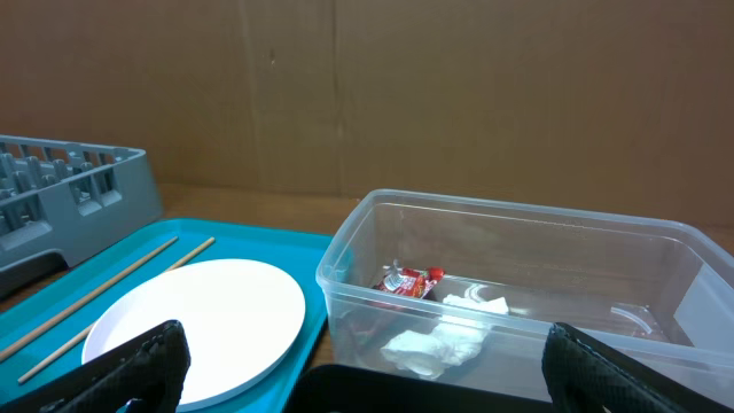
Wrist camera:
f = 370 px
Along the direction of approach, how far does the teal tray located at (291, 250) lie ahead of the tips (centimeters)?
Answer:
34.0 cm
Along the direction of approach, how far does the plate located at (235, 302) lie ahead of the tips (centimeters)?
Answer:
23.0 cm
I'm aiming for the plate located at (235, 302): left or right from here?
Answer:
left
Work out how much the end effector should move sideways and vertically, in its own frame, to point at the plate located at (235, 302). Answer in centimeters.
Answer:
left 13.2 cm, down 17.6 cm
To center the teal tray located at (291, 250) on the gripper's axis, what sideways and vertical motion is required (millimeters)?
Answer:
left 95 mm, down 182 mm
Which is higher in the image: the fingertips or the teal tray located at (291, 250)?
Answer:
the teal tray located at (291, 250)
